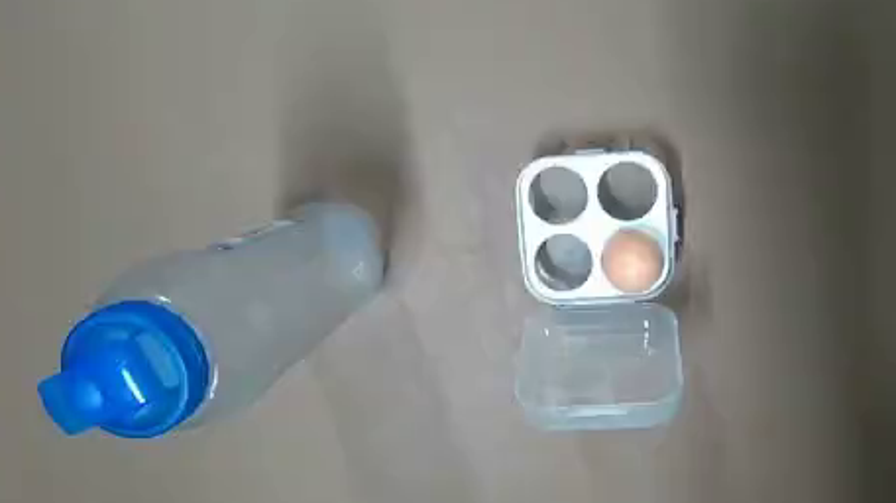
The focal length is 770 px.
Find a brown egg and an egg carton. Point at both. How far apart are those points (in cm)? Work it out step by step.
Brown egg: at (631, 260), depth ≈ 51.0 cm
Egg carton: at (580, 197), depth ≈ 53.0 cm
Offset across the image ≈ 5.6 cm
Depth offset = 53.0 - 51.0 = 2.0 cm
Straight-line distance = √(offset across the image² + depth offset²) = √(5.6² + 2.0²) = 5.9 cm
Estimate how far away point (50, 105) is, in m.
0.559
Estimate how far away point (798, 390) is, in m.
0.567
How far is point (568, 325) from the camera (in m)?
0.546
